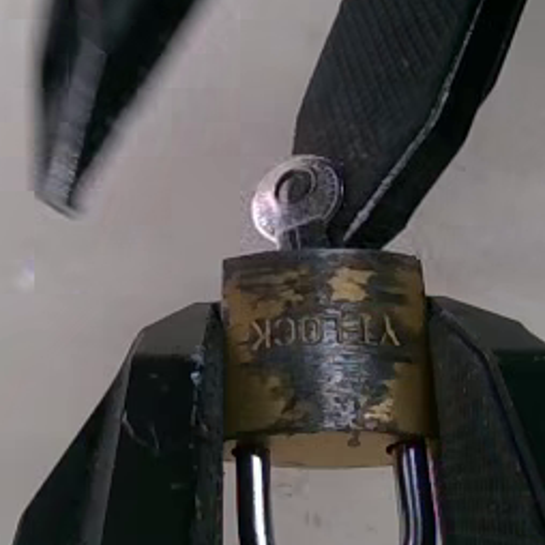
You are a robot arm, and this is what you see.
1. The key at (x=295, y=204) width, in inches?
0.5 inches or so.
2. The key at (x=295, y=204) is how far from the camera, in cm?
10.8 centimeters or so.
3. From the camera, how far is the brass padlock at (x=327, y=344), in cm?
9.2 centimeters.
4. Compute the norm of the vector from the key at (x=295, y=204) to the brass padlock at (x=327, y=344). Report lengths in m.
Best guess: 0.023 meters.
